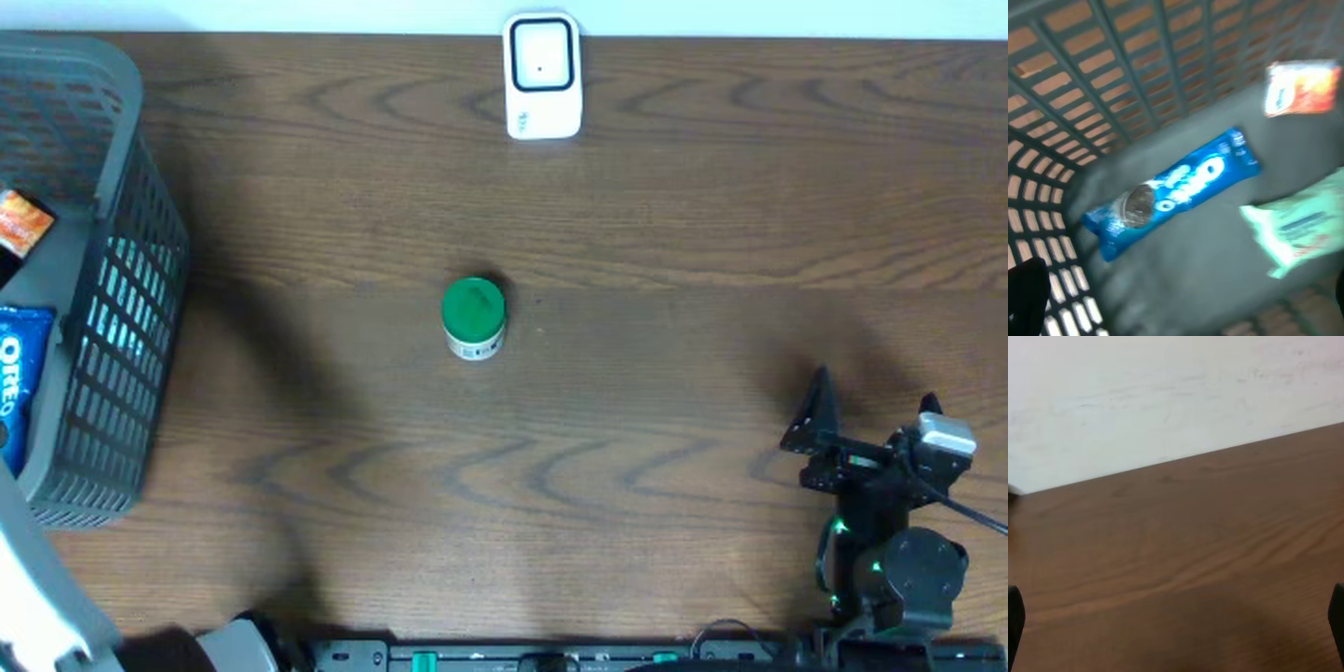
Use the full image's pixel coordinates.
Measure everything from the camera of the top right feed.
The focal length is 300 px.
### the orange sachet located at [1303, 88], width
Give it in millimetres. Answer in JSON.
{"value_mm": 81}

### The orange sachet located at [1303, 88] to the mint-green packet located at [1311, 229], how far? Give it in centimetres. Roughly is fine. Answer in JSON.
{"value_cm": 16}

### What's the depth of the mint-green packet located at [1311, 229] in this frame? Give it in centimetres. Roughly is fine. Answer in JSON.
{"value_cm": 32}

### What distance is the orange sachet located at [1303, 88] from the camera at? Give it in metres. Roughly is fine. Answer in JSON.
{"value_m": 0.34}

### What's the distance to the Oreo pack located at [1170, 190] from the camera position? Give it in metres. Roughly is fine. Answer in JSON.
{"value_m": 0.33}

